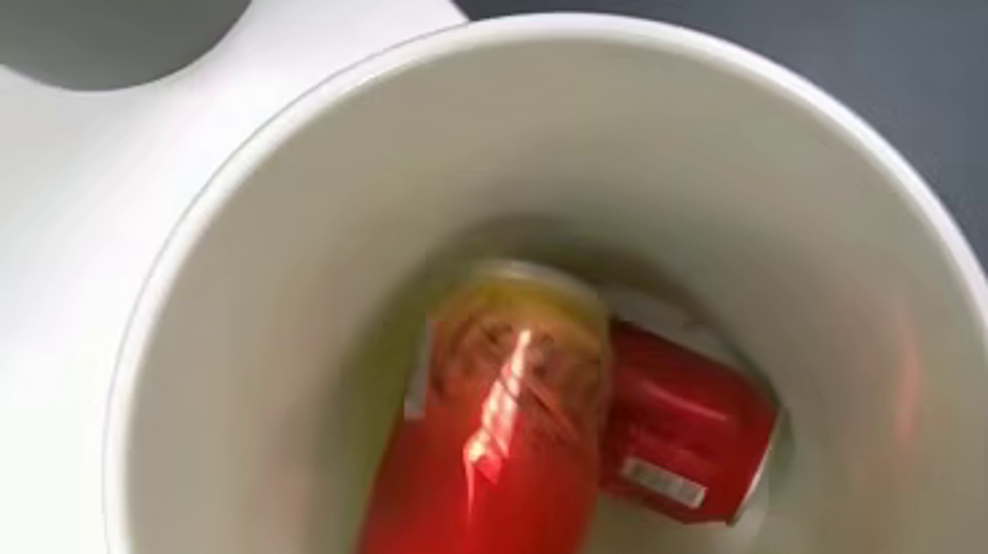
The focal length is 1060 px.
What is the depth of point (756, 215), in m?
0.30
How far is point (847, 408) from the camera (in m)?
0.35
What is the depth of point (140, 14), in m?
0.41
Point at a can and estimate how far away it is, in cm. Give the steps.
Pixel: (678, 426)
Endpoints: (683, 520), (698, 330)
Size in the image = √((698 - 683)² + (520 - 330)²) = 191 px
Actual size ≈ 7.7 cm
Depth = focal length · actual size / size in the image = 1060 · 7.7 / 191 = 42.7 cm
